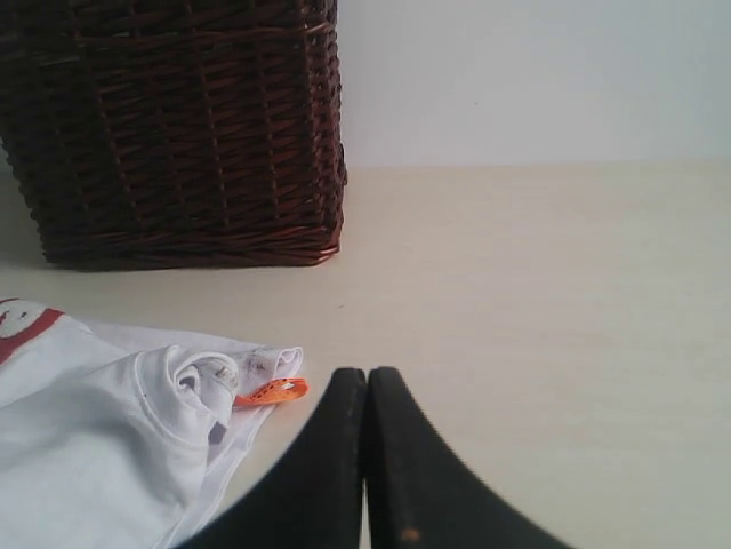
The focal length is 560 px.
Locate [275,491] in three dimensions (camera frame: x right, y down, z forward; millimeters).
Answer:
(-11, 30, 72)

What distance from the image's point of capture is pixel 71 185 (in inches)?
19.32

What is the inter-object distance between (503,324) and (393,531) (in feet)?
1.27

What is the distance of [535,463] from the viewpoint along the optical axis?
0.33 metres

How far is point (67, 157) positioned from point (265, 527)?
487mm

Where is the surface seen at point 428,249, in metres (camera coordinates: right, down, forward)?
(0.062, -0.002, 0.539)

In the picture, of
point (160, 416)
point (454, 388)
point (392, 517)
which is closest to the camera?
point (392, 517)

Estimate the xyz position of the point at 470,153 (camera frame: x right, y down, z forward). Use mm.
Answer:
(132, -122, 699)

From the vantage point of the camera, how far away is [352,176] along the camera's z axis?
69.8 cm

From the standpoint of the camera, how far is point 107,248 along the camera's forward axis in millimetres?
524

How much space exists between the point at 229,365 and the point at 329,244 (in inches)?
8.38

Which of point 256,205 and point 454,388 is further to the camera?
point 256,205

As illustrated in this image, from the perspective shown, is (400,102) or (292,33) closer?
(292,33)

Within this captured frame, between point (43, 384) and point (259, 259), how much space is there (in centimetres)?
21.3

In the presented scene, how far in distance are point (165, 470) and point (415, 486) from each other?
26.3cm

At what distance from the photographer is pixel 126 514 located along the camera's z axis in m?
0.29

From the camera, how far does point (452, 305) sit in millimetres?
461

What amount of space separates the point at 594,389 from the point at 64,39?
1.491 ft

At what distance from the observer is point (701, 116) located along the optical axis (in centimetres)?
64.9

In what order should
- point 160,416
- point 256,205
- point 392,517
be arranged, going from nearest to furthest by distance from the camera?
1. point 392,517
2. point 160,416
3. point 256,205

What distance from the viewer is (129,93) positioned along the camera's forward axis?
445 mm

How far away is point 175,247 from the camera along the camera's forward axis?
522 millimetres
